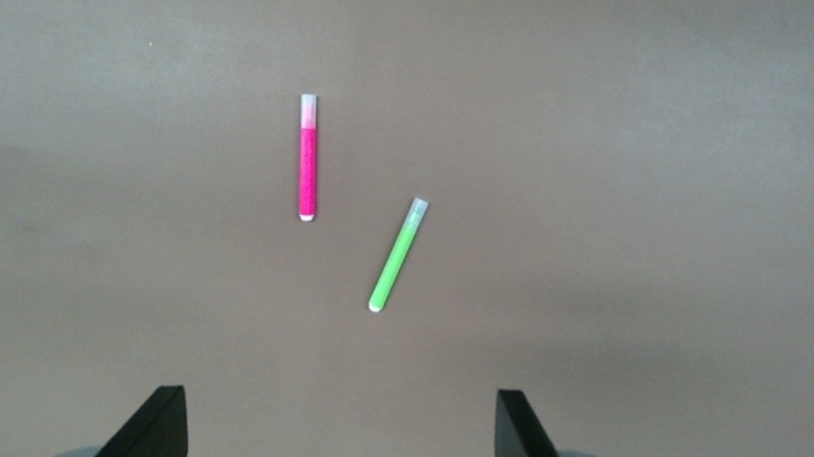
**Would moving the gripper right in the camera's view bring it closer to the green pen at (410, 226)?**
yes

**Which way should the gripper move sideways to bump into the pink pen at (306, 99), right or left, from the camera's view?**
left

